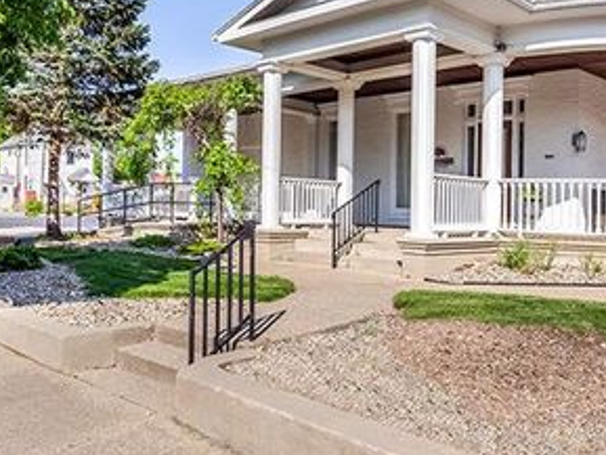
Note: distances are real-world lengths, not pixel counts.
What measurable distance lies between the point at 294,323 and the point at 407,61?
23.1ft

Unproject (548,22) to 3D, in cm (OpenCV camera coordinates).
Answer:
(388, -325, 944)

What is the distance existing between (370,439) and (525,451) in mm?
828

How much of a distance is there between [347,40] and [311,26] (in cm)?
85

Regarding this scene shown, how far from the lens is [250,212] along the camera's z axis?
13.0 metres

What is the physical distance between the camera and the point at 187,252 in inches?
465

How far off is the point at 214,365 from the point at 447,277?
16.6 feet

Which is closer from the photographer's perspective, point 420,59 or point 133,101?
point 420,59

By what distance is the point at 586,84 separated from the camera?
11.4m

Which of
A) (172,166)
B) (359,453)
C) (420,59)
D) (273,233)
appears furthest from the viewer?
(172,166)

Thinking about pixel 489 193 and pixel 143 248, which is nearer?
pixel 489 193

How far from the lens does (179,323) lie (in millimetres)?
5729

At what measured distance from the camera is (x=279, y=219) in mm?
11562

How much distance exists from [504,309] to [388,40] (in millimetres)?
5038

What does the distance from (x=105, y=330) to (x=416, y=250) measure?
4844 mm

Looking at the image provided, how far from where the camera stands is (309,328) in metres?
5.77

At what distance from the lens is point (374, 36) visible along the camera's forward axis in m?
9.51

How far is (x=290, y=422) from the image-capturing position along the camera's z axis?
339 centimetres

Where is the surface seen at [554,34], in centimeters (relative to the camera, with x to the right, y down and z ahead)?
(397, -305, 943)

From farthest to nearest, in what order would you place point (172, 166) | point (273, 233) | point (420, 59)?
point (172, 166) > point (273, 233) > point (420, 59)

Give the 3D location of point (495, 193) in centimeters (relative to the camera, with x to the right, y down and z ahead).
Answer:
(317, -56, 1000)

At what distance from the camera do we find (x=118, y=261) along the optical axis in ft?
34.5

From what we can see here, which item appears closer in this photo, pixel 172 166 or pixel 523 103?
pixel 523 103
